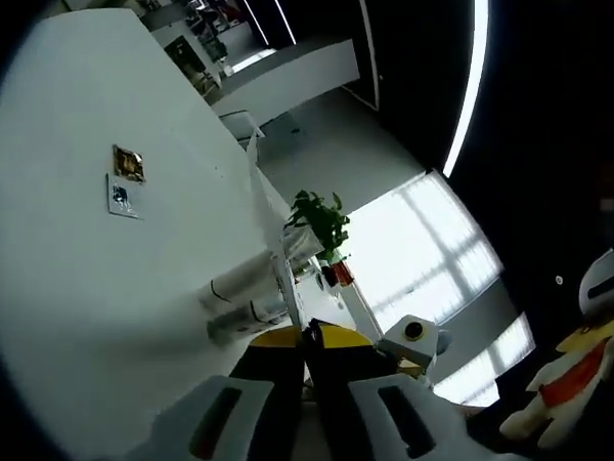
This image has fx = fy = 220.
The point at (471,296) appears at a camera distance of 1.99 m.
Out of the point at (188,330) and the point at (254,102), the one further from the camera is the point at (254,102).
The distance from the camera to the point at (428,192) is 2.56 m.
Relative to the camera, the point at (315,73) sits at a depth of 2.41 m.
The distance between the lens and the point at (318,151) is 3.10 m.
